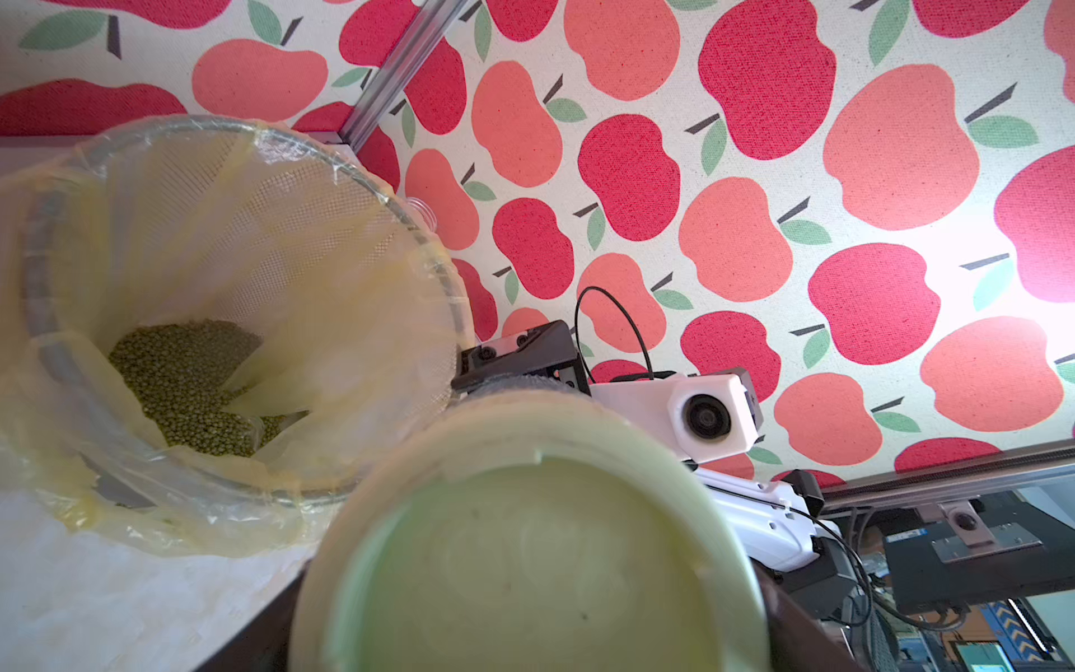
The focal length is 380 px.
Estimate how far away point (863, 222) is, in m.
0.518
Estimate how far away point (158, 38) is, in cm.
39.0
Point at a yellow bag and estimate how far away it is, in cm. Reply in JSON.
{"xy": [192, 218], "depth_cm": 25.6}
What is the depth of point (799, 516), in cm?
34.6
